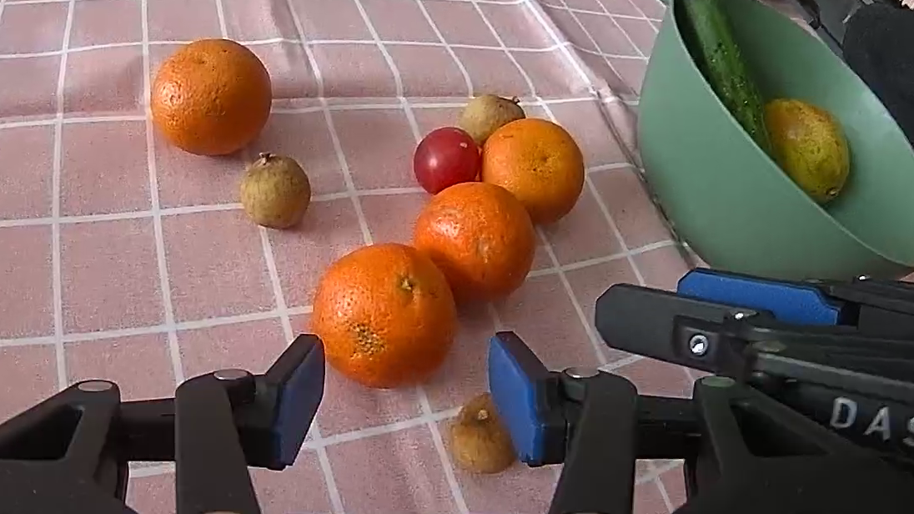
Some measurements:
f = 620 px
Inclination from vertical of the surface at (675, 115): 14 degrees
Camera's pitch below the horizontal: 51 degrees
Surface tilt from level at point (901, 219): 79 degrees
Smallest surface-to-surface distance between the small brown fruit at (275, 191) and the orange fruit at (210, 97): 1.3 centimetres
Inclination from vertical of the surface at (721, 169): 15 degrees
